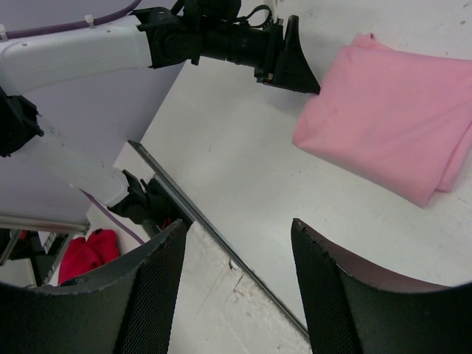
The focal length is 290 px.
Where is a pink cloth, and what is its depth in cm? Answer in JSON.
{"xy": [389, 118], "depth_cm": 40.6}
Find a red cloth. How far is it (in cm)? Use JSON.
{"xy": [84, 256], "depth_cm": 71.2}
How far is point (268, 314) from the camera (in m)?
0.469
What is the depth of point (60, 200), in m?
0.819
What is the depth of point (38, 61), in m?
0.342
